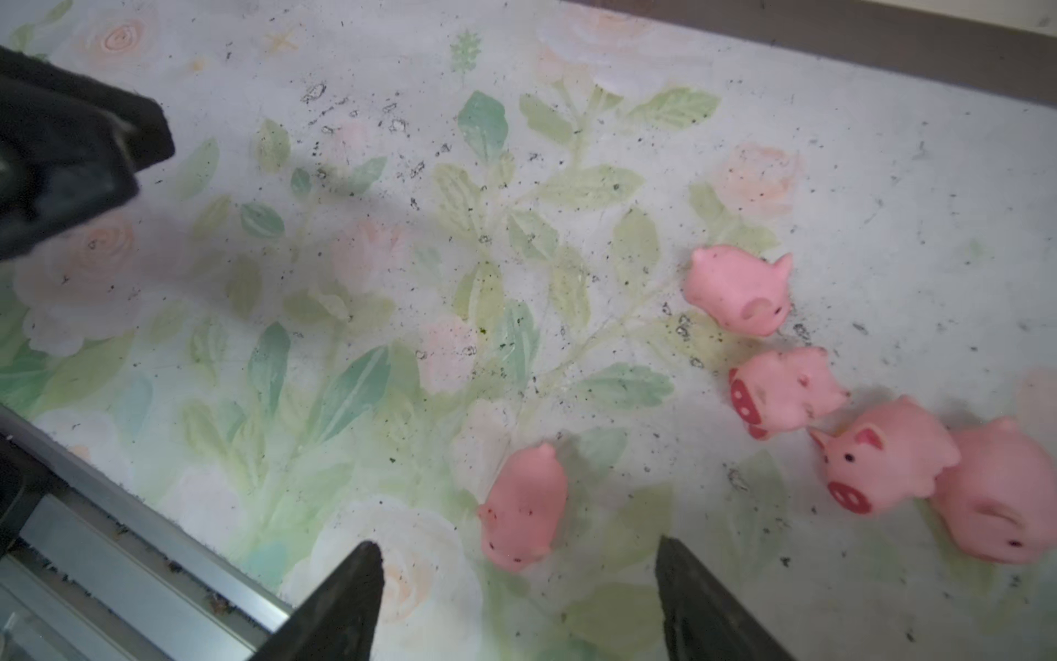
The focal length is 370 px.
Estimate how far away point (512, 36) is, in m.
0.250
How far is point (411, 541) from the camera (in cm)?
17.1
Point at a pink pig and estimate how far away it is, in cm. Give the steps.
Position in the image: (519, 515)
Opposite edges: (489, 494), (560, 517)
Size in pixels = √((560 - 489)² + (517 - 494)²) = 75 px
Actual size ≈ 3.0 cm
Distance from the camera = focal length × actual size / size in pixels = 370 × 3.0 / 75 = 14.8 cm
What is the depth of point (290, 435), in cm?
19.0
